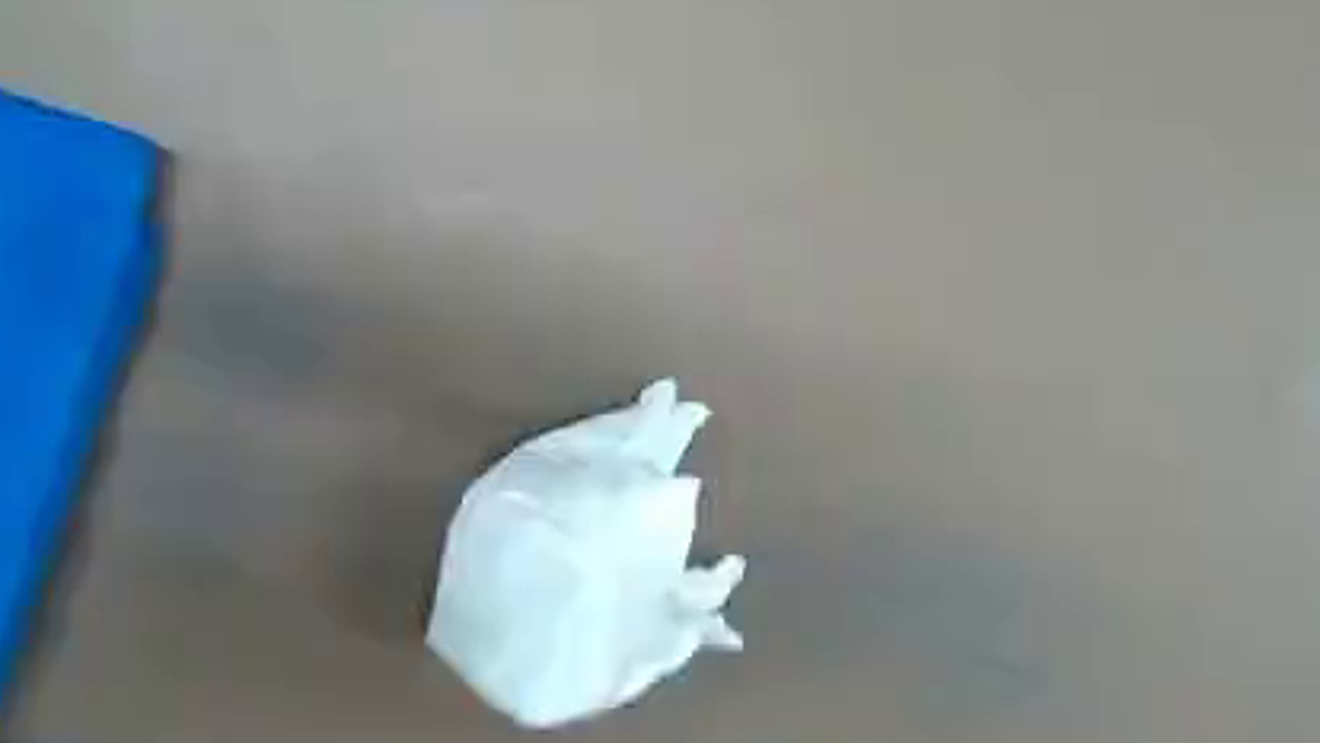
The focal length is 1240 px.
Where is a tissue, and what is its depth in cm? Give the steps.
Position in the image: (585, 569)
Opposite edges: (424, 640), (698, 517)
Span in pixels = sqrt((698 - 424)^2 + (640 - 517)^2) = 300 px
Real span: about 8.2 cm
Depth = focal length * real span / span in pixels = 1240 * 8.2 / 300 = 33.9 cm
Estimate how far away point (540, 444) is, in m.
0.340
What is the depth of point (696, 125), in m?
0.340
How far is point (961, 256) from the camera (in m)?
0.350
